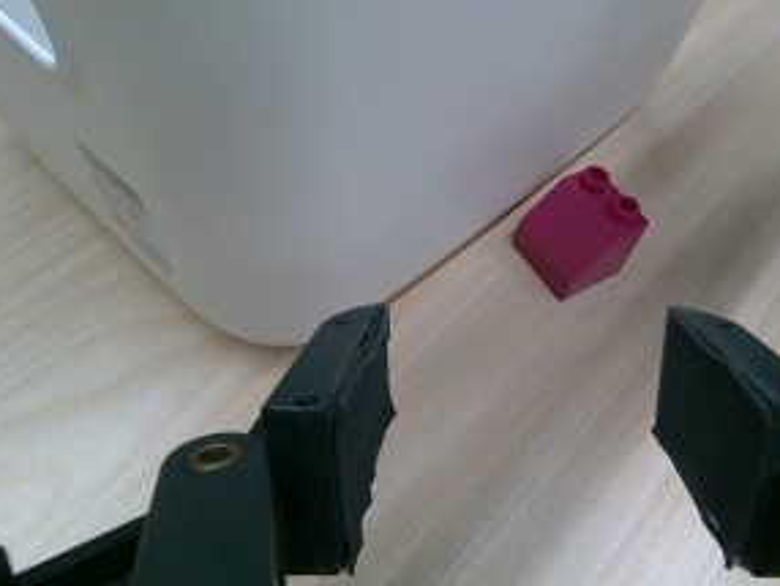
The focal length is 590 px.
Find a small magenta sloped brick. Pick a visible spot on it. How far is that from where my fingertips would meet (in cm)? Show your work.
Where the fingertips would meet: pixel (527, 364), depth: about 11.4 cm
Small magenta sloped brick: pixel (579, 233), depth: about 20.9 cm
Forward = object depth - fingertip depth = 20.9 - 11.4 = 9.5 cm
Right of the fingertips: about 2.7 cm
Down from the fingertips: about -4.0 cm
Total distance = sqrt(forward^2 + right^2 + down^2) = sqrt(9.5^2 + 2.7^2 + (-4.0)^2) = 10.7 cm
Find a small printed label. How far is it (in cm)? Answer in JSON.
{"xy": [126, 205], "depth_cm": 14.7}
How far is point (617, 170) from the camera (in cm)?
26.5
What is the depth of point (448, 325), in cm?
20.5
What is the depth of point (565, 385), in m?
0.20
